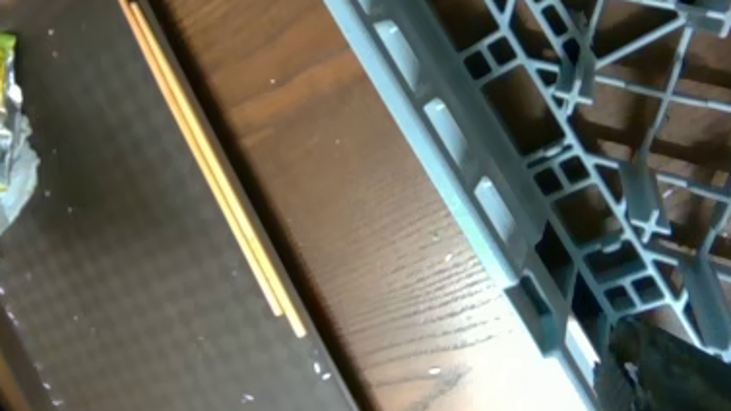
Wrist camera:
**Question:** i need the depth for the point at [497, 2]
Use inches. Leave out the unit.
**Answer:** 12.1

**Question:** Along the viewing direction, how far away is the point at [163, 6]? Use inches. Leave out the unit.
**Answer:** 14.9

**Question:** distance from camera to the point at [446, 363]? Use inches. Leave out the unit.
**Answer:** 15.5

